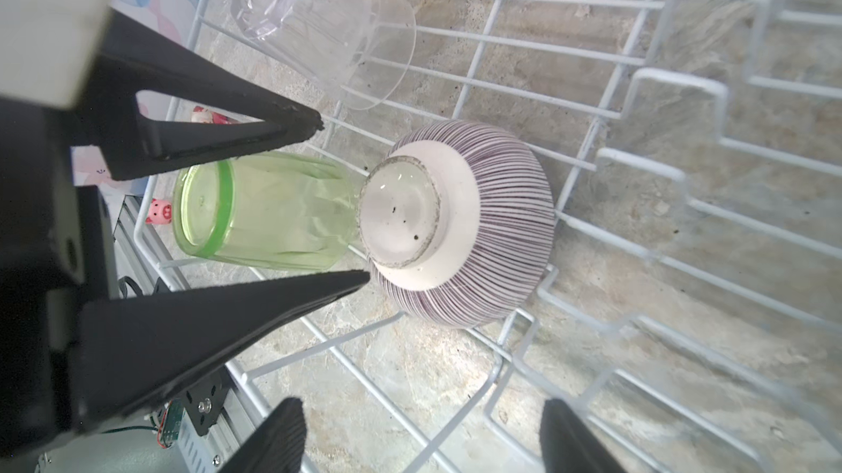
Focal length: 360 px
tool tip to the green tumbler along axis (inches) = 5.1
remaining TCP advance to the dish rack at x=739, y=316 (inches) = 2.4
sideways alignment to the dish rack (inches; count right as positive) = 5.6
lateral gap from the jaws to the green tumbler (inches; use signs: + is right) = -3.5
